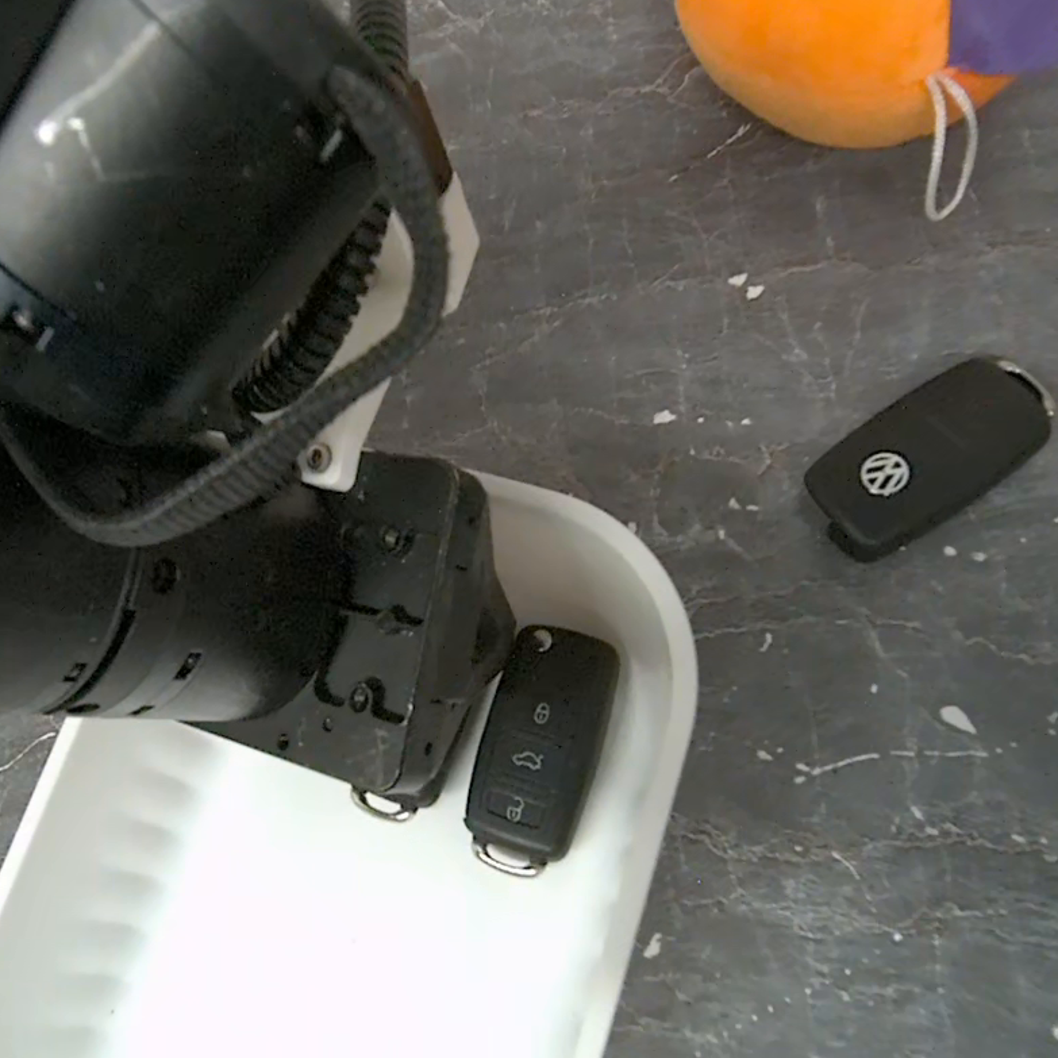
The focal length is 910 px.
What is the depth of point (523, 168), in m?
0.353
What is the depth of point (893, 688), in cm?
25.8
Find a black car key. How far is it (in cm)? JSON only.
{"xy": [962, 431], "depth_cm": 25.9}
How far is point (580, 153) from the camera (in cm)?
34.8
